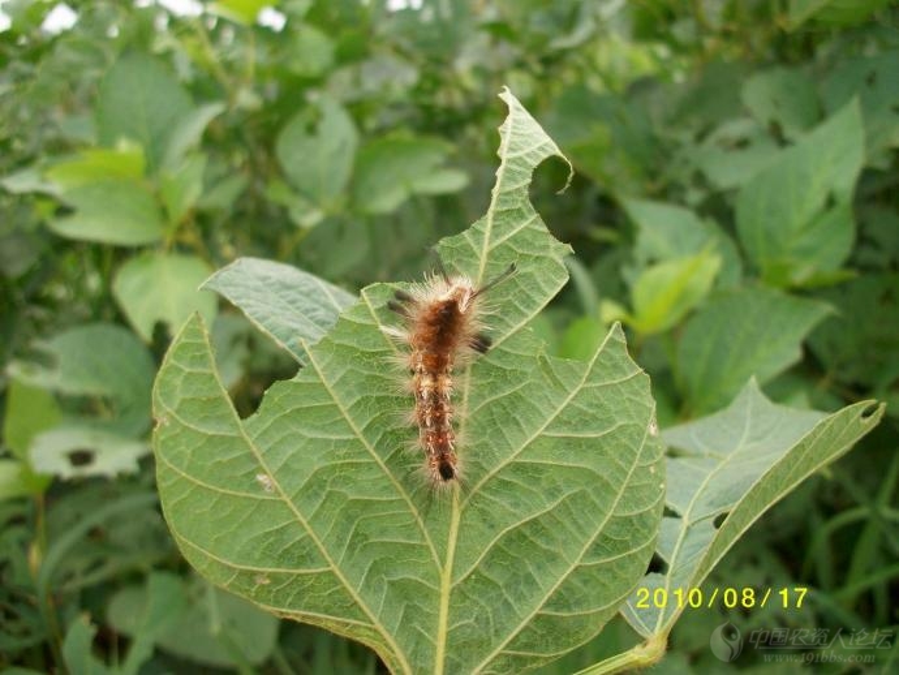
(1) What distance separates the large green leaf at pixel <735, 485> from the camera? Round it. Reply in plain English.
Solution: Relative to the camera, the large green leaf at pixel <735, 485> sits at a depth of 8 in.
